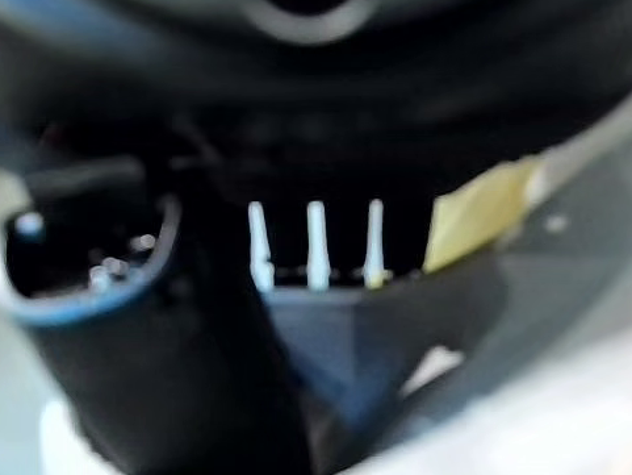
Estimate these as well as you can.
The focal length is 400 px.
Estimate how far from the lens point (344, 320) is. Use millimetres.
97mm
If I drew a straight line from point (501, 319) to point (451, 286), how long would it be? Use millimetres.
19mm
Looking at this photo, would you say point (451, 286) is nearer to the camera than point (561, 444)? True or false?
False
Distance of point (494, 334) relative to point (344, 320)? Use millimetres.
47mm
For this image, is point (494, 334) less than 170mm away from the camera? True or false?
True
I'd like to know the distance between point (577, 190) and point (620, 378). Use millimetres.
66mm
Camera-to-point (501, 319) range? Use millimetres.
113mm
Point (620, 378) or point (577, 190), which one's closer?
Point (620, 378)
